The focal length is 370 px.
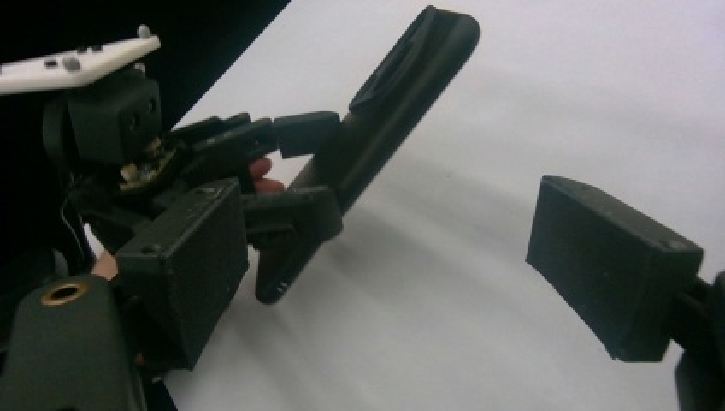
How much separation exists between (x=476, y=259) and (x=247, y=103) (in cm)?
34.6

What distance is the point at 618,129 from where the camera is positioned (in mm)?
226

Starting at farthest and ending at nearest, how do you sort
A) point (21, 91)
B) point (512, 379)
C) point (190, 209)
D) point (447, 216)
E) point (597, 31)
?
1. point (597, 31)
2. point (447, 216)
3. point (512, 379)
4. point (21, 91)
5. point (190, 209)

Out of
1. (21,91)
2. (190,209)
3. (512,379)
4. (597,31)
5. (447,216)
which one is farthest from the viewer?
(597,31)

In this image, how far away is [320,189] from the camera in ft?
0.496

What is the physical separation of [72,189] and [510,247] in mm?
227

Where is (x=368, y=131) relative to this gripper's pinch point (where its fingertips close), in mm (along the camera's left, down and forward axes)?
(6, -40, 55)

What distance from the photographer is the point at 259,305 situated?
28.0 centimetres

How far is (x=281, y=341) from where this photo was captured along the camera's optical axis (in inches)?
10.05

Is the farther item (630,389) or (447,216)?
(447,216)

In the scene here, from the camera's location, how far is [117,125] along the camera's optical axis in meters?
0.161

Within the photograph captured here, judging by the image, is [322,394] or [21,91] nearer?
[21,91]

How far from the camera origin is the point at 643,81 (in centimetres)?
23.5

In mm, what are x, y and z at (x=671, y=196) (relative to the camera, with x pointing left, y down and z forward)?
(-163, -5, 194)

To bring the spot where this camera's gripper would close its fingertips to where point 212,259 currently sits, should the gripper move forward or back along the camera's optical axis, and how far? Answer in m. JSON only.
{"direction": "back", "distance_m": 0.032}

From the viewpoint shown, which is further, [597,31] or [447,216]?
[597,31]

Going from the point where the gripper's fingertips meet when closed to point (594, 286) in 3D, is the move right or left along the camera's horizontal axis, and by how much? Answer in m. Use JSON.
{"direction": "right", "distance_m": 0.042}

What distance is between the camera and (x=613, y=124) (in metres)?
0.229

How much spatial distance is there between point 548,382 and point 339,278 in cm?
13.8

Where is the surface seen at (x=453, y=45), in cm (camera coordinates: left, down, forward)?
(-3.6, -6.3, 14.5)

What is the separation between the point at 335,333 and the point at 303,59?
33.6 cm

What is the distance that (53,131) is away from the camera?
0.155 metres

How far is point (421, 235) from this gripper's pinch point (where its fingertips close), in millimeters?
141

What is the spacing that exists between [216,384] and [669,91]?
0.350 meters

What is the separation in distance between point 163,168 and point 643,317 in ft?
0.639

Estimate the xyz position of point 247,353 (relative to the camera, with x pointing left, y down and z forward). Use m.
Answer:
(0.081, 0.105, 0.262)

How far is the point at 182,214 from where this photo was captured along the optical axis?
7.9 cm
